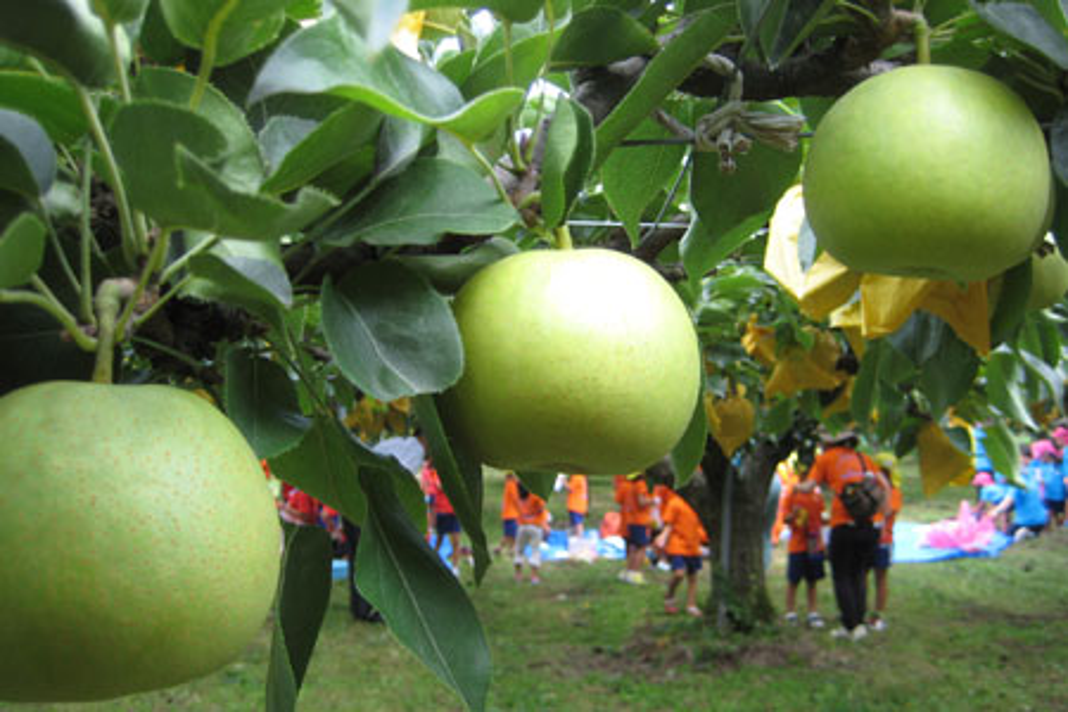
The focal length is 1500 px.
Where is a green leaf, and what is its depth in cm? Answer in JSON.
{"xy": [378, 81], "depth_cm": 60.5}
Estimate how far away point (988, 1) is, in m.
0.642
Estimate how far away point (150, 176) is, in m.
0.594
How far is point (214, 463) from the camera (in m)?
0.604
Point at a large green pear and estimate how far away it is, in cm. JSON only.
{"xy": [573, 364], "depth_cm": 61.9}
